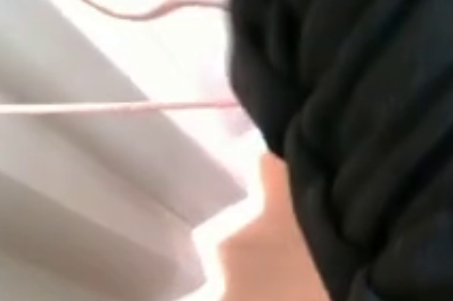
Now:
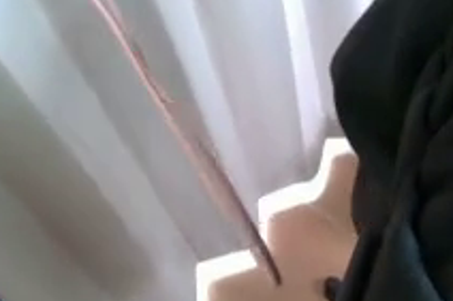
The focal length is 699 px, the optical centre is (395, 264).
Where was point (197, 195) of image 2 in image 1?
[172, 170]
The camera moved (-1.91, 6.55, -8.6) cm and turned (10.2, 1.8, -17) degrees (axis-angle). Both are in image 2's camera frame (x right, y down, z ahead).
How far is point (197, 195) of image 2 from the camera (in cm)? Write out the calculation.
In image 1: (172, 170)
Lens distortion: small
Without the rotation = (172, 170) rotated by (-10.2, -1.8, 17) degrees = (171, 229)
Parallax in y = 229 - 195 = 34 px
Pixels from centre = 229 - 264 = -35 px
Depth = (focal length × move down - pixels from centre × move ahead) / parallax = (699 × 6.55 - (-35) × (-8.6)) / 34 = (4578.45 - 301) / 34 = 4277.45 / 34 = 125.8 cm
